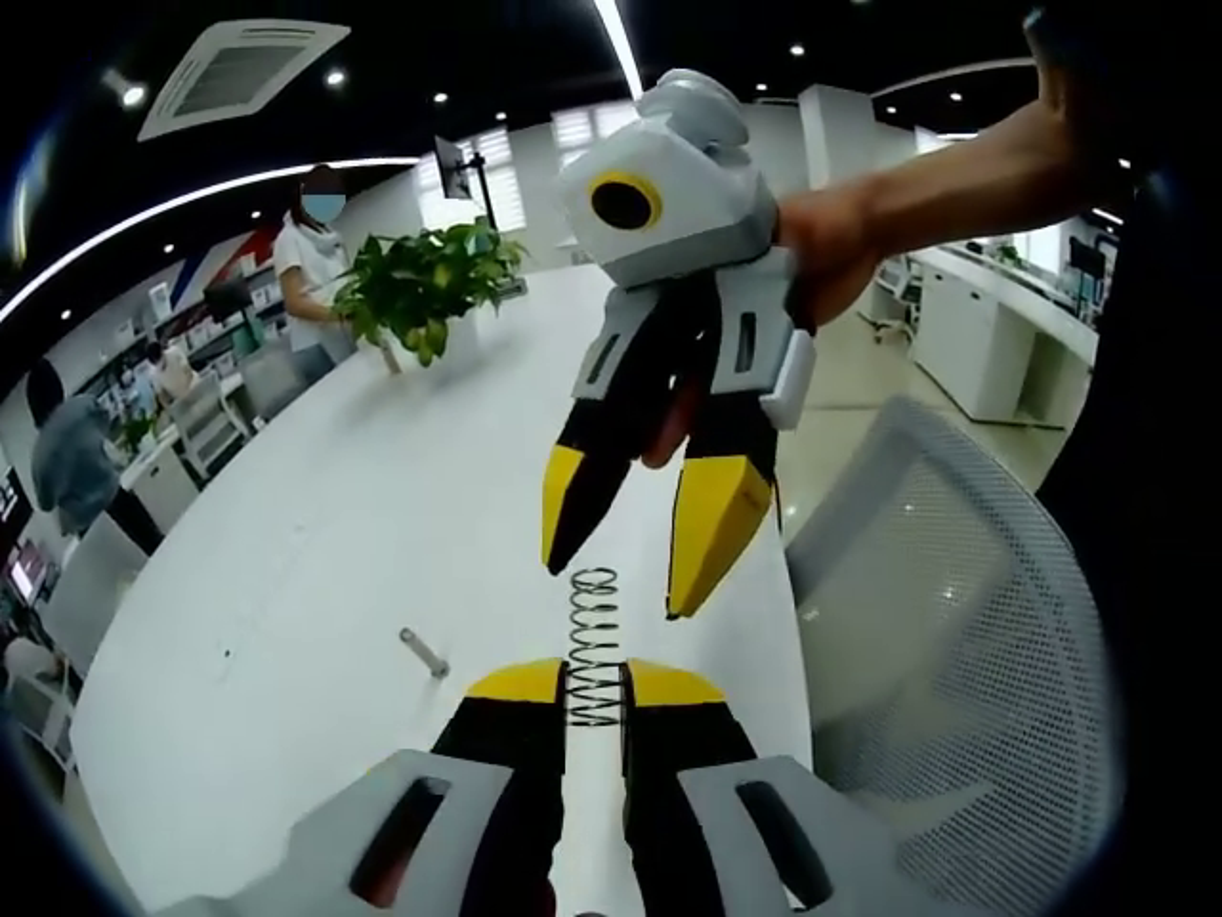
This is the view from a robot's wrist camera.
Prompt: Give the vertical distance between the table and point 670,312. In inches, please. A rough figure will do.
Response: 9 inches

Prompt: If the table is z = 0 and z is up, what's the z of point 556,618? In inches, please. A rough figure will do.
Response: 0 inches

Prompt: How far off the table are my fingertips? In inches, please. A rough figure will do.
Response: 6 inches

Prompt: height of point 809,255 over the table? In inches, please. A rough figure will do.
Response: 10 inches

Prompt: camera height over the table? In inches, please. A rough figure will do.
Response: 11 inches

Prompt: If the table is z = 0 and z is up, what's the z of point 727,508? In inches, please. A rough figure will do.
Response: 8 inches

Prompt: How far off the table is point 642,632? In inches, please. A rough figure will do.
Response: 0 inches

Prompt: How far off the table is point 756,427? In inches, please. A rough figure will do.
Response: 8 inches

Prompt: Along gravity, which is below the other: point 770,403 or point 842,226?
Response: point 770,403

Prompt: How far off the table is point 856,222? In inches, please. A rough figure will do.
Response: 10 inches

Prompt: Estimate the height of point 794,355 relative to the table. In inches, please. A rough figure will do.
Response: 9 inches

